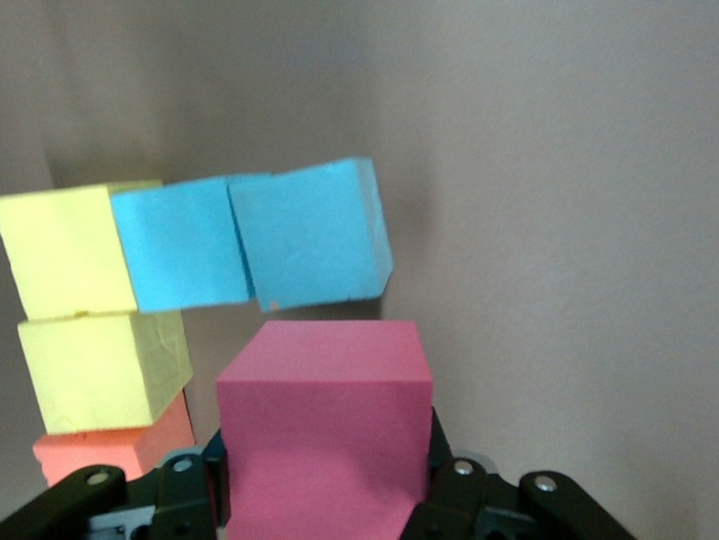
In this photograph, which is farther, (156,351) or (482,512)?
(156,351)

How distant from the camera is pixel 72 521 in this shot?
0.093 m

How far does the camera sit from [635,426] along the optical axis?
0.814ft

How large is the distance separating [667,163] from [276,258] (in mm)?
196

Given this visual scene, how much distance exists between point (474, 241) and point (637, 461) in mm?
163

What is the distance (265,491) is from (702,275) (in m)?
0.235

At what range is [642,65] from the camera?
20.5 cm

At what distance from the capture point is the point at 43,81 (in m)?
0.254

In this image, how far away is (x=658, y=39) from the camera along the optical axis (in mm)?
201

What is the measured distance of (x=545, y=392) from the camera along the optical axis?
252 millimetres

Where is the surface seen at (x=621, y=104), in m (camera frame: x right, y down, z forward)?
(0.126, -0.083, 0.210)

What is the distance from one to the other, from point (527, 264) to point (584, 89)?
9.1 centimetres

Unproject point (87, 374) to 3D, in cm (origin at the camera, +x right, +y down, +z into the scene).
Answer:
(-14.4, 5.2, 22.5)

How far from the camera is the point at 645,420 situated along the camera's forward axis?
0.246m

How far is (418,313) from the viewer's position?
9.95 inches

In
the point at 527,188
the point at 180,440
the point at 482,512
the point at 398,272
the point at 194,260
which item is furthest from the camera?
the point at 180,440

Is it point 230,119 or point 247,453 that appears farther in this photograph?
point 230,119
